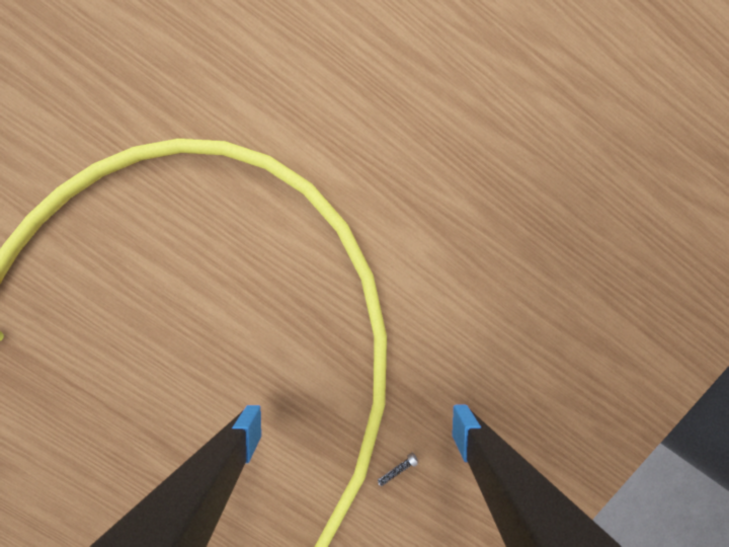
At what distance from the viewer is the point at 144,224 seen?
0.161m

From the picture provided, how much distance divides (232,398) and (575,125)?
0.691ft

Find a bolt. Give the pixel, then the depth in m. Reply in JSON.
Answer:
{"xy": [399, 469], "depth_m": 0.174}

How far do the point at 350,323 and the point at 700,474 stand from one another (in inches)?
67.60

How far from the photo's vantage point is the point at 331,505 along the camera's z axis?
0.595 ft

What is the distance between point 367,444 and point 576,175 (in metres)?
0.164

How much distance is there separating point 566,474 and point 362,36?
0.782ft

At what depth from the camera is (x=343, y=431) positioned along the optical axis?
176mm

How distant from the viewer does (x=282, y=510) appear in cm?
18.1

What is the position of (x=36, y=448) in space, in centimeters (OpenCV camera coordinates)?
(-16.6, 8.8, 17.4)

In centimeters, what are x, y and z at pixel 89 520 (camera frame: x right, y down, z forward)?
(-14.4, 12.9, 18.0)

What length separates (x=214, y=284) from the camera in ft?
0.543

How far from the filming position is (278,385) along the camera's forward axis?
0.566 ft

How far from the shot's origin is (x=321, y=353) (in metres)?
0.171

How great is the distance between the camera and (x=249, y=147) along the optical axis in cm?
15.8
